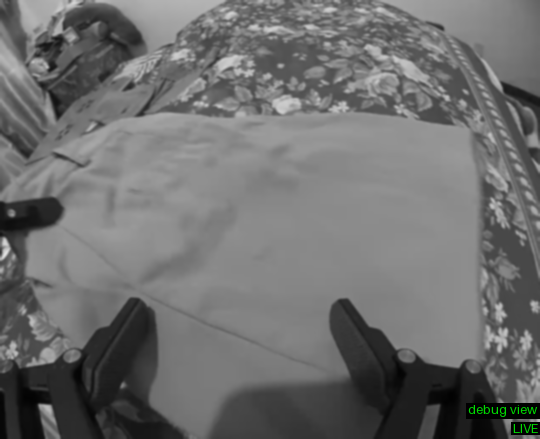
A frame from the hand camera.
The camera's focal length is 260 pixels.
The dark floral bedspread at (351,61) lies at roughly 28.0 centimeters from the camera.
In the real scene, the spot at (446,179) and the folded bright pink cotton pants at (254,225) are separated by 14.4 centimeters, point to point.
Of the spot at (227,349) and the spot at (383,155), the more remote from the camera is the spot at (383,155).
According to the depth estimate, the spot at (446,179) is 15.8 centimeters from the camera.
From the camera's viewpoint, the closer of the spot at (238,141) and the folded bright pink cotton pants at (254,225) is the folded bright pink cotton pants at (254,225).
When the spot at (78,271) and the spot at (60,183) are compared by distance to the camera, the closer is the spot at (78,271).
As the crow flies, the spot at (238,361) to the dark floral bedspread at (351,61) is 34.0 centimeters.
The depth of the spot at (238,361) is 9.9 centimeters.
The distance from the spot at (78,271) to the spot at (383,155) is 21.5 centimeters.
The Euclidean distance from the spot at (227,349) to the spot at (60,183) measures 17.2 centimeters.
